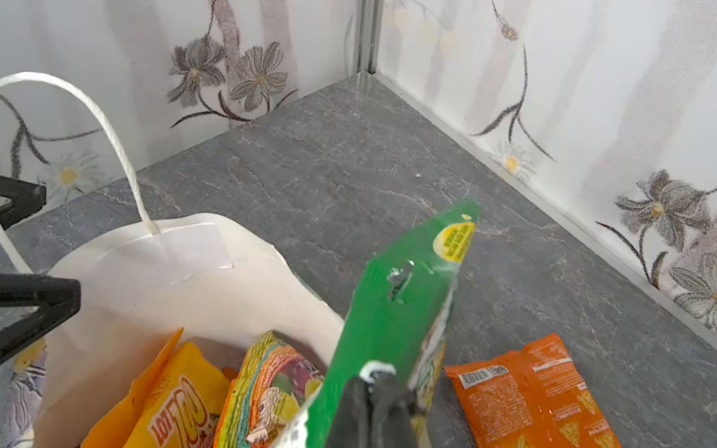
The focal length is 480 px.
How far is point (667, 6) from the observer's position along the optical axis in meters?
0.455

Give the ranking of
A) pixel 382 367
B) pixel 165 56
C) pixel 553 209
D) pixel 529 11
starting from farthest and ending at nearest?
1. pixel 553 209
2. pixel 165 56
3. pixel 529 11
4. pixel 382 367

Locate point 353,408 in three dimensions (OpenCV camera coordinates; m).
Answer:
(-0.001, 0.027, 0.085)

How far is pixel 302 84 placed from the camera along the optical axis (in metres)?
0.799

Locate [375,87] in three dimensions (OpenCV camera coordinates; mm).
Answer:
(30, -217, 783)

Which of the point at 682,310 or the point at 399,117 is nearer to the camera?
the point at 682,310

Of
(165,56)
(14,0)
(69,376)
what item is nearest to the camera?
(69,376)

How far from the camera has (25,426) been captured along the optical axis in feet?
0.737

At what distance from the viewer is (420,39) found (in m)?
0.728

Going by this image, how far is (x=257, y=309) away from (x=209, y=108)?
45.0cm

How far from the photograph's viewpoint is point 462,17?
65.0 cm

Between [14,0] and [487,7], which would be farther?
[487,7]

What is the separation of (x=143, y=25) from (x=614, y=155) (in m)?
0.597

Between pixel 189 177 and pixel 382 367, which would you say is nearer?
pixel 382 367

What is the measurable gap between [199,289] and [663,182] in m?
0.515

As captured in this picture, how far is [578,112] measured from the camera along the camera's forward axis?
58.8 cm

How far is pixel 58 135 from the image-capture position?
1.918 feet

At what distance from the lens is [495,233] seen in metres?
0.622

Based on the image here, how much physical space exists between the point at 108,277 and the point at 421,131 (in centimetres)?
52.9

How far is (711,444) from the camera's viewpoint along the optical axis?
0.493 metres

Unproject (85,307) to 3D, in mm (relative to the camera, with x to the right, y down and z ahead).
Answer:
(-151, 41, 282)

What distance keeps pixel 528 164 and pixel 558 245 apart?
0.124 meters

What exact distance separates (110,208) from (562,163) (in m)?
0.586
